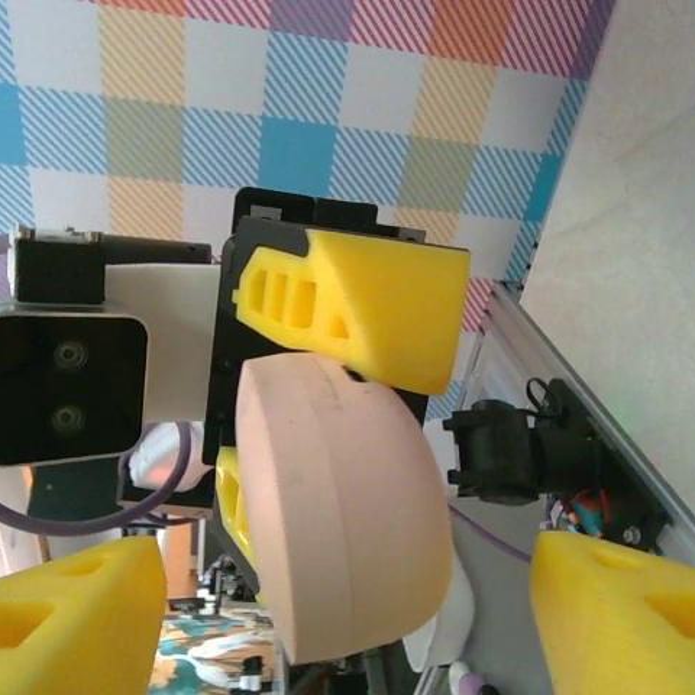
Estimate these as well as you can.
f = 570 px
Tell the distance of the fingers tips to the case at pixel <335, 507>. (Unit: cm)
around 1.8 cm
